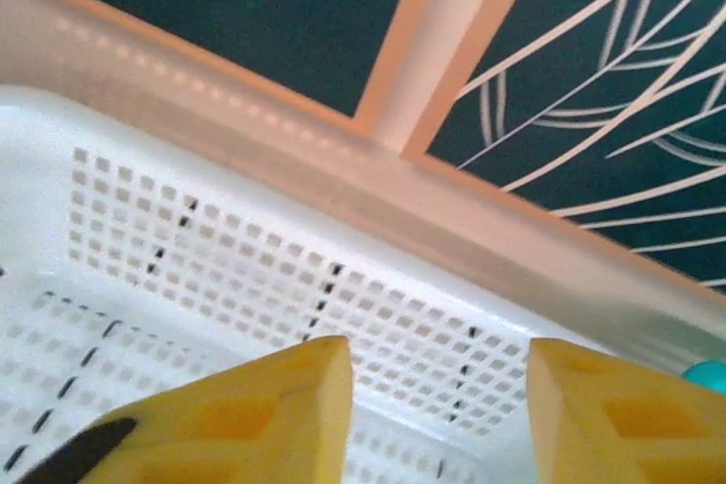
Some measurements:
the white basket at [159, 270] left-right relation to gripper:
left
the white basket at [159, 270] ahead of fingertips along the gripper's axis (centimeters):
15.6
